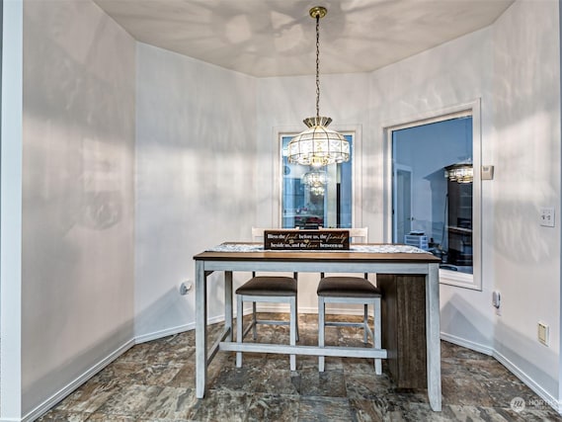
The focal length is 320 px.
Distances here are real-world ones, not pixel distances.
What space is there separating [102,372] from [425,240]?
3125 millimetres

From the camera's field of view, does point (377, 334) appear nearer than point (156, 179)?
Yes

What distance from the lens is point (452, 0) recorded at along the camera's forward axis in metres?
2.43

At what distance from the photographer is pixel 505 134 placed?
2.63m

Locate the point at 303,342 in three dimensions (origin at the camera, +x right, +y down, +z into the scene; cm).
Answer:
(20, 118, 290)

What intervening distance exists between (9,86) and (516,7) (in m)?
3.43

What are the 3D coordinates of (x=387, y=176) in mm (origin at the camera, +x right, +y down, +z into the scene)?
(1159, -377, 3564)

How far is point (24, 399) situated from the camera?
176 cm

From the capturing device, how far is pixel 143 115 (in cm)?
297

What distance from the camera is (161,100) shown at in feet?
10.1

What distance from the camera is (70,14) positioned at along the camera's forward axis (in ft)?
6.96

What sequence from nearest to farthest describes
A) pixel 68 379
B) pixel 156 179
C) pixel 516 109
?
pixel 68 379 → pixel 516 109 → pixel 156 179

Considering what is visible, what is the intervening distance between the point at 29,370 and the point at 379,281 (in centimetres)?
241

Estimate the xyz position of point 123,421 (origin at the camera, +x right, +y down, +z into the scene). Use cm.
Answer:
(-90, 121, 181)

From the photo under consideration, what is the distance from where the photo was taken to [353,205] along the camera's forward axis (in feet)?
12.1

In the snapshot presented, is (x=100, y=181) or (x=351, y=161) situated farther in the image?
(x=351, y=161)

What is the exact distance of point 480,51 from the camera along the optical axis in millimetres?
2833

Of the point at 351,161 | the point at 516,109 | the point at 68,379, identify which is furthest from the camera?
the point at 351,161

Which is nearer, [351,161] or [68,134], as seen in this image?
[68,134]

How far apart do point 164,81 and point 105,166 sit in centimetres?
111

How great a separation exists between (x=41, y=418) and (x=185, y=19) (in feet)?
9.71

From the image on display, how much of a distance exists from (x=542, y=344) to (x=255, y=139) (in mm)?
3056

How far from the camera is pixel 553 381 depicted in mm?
2042
